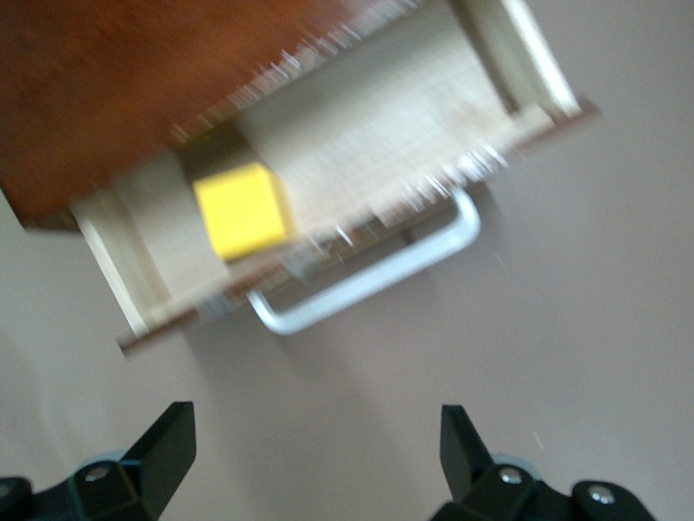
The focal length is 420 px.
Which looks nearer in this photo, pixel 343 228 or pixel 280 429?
pixel 343 228

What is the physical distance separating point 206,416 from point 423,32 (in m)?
0.426

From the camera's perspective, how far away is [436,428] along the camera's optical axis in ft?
1.434

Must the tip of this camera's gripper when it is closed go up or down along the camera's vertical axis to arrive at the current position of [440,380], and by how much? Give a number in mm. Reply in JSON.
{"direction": "down", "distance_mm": 63}

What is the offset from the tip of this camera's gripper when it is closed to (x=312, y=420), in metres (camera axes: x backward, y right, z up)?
(-0.284, -0.029, -0.109)

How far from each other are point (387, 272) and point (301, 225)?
80mm

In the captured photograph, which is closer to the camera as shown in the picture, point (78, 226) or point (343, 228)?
point (343, 228)

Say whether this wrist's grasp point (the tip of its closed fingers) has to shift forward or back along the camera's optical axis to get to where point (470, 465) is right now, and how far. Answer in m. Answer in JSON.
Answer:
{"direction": "back", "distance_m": 0.050}

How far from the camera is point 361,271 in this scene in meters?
0.435

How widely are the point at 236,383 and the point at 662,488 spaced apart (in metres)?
0.449

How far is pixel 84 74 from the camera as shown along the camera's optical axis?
24.9 centimetres

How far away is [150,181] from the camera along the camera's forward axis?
328mm

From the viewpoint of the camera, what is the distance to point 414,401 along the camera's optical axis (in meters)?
0.439

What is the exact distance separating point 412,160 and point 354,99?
6.4cm

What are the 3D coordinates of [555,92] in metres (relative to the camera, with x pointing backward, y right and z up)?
(-0.265, 0.131, 0.108)

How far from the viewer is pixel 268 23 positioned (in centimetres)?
23.5

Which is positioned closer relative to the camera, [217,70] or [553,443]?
[217,70]

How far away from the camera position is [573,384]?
42.6 cm

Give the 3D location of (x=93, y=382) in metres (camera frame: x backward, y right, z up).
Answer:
(-0.465, -0.286, -0.135)

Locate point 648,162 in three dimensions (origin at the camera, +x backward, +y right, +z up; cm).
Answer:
(-41.5, 29.9, 10.0)

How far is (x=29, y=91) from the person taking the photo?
252 mm

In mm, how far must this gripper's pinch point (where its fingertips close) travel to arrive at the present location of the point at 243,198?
167

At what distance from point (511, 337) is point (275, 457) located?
28.1 centimetres

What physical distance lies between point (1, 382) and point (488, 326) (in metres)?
0.545

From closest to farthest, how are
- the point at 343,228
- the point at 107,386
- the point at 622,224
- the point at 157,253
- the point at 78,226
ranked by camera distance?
1. the point at 343,228
2. the point at 78,226
3. the point at 157,253
4. the point at 622,224
5. the point at 107,386

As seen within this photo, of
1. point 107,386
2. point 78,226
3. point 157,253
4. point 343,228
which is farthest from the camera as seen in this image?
point 107,386

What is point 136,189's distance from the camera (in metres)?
0.330
